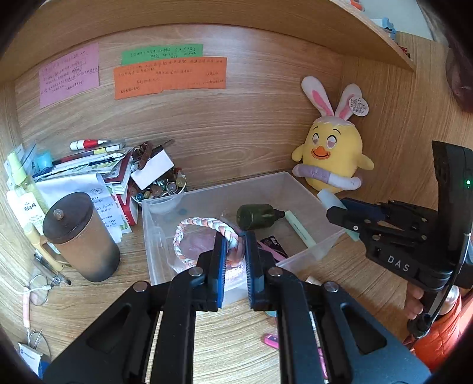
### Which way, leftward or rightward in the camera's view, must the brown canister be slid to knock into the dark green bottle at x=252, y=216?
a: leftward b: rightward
b

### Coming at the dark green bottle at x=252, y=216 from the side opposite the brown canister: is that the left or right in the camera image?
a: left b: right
b

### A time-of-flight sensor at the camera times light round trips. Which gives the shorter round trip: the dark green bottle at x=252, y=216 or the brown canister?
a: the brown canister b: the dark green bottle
a

